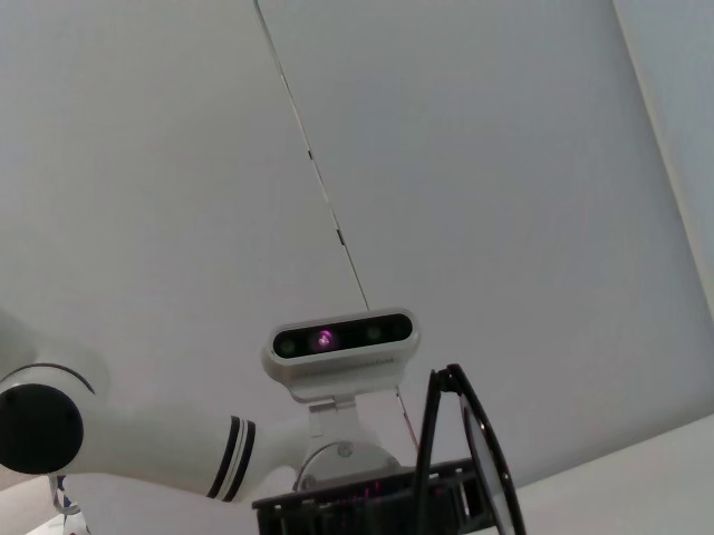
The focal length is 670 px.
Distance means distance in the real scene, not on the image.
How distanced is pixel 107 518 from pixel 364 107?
1.750 feet

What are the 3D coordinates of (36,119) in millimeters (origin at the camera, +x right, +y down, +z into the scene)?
(-347, -158, 721)

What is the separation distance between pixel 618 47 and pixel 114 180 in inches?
22.79

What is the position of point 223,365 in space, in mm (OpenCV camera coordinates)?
(-159, 109, 766)

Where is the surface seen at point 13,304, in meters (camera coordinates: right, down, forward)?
(-0.378, 0.039, 0.735)

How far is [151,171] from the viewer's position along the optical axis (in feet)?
2.416

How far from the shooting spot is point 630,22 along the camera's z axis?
0.772 metres

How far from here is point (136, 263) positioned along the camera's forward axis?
2.441ft

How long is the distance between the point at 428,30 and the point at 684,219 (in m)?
0.374

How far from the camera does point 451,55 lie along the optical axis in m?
0.756

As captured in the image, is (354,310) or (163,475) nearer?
(163,475)

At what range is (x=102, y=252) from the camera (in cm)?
73.9

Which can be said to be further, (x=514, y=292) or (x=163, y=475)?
(x=514, y=292)

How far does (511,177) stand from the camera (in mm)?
781

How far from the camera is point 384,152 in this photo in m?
0.761

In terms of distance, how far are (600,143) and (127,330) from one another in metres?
0.576

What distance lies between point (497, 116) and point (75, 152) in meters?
0.463

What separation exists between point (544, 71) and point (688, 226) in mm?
254

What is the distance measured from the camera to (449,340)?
0.793 meters

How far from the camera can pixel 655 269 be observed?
2.662 feet

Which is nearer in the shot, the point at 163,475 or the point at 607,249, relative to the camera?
the point at 163,475
